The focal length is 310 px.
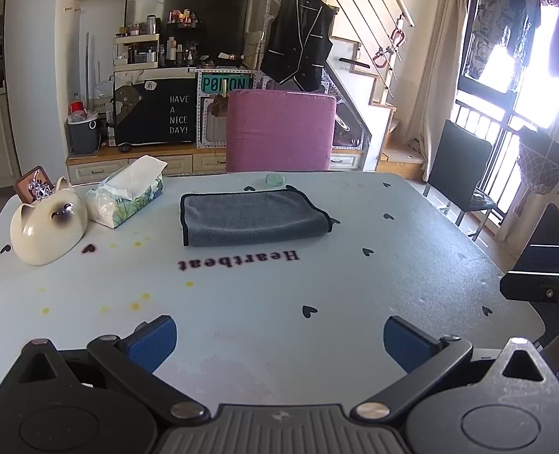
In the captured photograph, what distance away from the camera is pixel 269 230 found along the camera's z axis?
0.606 meters

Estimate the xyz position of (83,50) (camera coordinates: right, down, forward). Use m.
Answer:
(-1.514, -1.409, 1.812)

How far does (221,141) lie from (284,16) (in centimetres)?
101.4

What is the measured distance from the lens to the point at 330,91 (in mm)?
2198

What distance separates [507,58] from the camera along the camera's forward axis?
170.8cm

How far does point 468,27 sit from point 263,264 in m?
3.138

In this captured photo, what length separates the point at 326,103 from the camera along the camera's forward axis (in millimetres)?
2057

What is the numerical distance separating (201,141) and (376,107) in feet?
4.665

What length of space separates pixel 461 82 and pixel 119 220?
10.185 feet

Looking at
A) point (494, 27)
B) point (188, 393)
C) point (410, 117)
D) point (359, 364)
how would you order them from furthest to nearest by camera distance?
point (410, 117) > point (494, 27) > point (359, 364) > point (188, 393)

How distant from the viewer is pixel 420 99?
111.79 inches

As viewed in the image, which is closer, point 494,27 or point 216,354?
point 216,354

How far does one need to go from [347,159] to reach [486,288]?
2.200 metres

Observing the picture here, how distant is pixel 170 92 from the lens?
77.37 inches

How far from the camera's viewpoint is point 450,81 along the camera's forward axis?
245.1 centimetres

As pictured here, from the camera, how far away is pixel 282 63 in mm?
1931

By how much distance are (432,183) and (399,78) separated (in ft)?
4.729

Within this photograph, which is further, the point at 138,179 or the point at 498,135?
the point at 498,135

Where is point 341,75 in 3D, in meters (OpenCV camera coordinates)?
(0.461, -1.147, 2.144)

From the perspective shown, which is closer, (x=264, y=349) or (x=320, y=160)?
(x=264, y=349)

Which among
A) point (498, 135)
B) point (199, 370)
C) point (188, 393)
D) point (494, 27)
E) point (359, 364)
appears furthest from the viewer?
point (498, 135)

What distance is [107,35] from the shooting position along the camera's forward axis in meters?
1.854

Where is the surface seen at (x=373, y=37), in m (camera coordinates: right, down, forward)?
(0.714, -1.464, 2.012)
